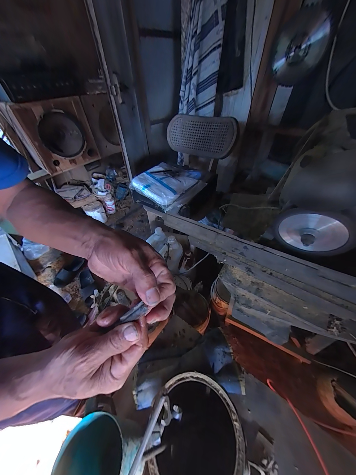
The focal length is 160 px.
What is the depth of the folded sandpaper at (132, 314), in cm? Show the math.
Endpoints: (117, 325), (145, 304)
Real size ≈ 3.8 cm
Size in pixels = √((145 − 117)² + (325 − 304)²) = 35 px
Depth = focal length × real size / size in pixels = 160 × 3.8 / 35 = 17.4 cm
